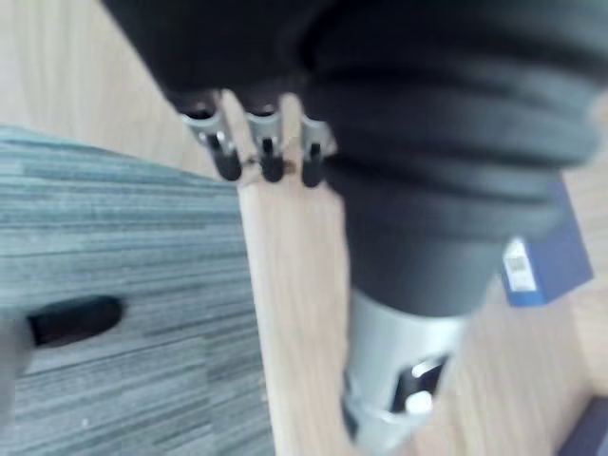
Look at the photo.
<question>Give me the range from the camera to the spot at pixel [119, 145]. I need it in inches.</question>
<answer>about 18.6 inches</answer>
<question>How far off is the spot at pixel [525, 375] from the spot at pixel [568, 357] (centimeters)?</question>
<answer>about 15.3 centimeters</answer>
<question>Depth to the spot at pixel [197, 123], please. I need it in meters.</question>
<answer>about 0.124 meters</answer>
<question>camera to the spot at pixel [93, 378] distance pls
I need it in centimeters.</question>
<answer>about 46.3 centimeters</answer>
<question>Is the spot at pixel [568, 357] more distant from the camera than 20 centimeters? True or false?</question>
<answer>true</answer>
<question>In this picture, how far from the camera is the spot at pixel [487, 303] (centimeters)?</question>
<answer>about 33.6 centimeters</answer>
